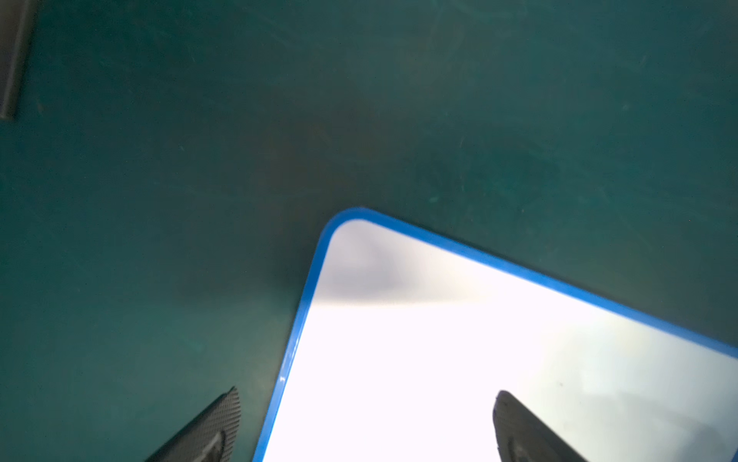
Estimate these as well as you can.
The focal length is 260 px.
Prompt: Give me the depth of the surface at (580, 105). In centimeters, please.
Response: Roughly 13.5 cm from the viewpoint.

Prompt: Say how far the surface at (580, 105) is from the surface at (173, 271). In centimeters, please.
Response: It's about 22.9 cm.

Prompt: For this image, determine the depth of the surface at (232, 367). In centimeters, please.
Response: The depth is 14.4 cm.

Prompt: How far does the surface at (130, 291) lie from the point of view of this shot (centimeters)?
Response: Around 13.7 cm.

